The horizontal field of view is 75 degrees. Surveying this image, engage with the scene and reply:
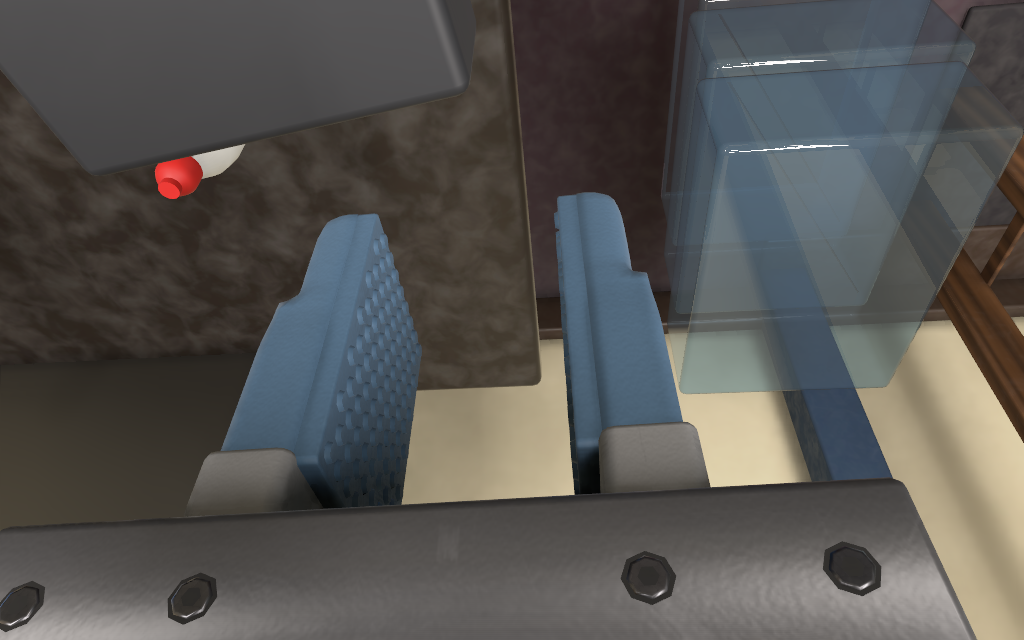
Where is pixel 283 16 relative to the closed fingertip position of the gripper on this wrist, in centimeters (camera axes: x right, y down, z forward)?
(-5.9, -7.9, 5.9)

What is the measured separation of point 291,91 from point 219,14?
0.028 m

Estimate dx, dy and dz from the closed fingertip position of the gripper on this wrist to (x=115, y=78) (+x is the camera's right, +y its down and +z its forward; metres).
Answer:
(-0.115, -0.066, 0.073)

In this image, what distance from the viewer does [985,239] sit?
1.834m

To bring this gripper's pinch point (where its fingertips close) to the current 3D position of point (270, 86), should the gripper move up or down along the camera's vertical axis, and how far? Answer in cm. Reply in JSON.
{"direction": "up", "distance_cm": 6.4}

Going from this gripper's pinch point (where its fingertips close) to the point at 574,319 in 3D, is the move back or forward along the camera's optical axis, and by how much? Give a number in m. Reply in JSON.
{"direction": "back", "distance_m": 0.037}

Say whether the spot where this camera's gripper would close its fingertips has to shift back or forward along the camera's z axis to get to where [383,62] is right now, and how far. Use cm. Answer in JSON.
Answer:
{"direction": "forward", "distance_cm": 6.8}

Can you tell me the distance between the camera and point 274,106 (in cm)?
21.0

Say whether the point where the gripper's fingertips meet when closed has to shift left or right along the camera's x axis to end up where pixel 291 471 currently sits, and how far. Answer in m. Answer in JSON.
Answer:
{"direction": "left", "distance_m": 0.021}

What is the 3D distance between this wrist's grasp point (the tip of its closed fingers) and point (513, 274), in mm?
783

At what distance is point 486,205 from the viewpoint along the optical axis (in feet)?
2.714

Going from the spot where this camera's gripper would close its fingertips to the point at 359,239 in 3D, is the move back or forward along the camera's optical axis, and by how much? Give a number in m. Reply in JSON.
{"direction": "back", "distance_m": 0.018}

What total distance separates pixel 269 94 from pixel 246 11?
25mm

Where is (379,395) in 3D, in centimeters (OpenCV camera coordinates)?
(-2.2, 1.2, 11.0)

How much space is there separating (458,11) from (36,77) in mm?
131

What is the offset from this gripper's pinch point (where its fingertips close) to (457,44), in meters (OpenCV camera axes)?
(-0.010, -0.074, 0.068)

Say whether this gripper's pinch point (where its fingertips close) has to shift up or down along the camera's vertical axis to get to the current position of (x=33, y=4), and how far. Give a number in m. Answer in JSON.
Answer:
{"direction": "up", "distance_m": 0.081}

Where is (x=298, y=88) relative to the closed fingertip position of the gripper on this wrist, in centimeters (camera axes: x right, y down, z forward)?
(-6.0, -6.4, 7.5)

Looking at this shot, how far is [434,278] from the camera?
919mm

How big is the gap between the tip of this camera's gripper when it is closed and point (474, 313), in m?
0.840
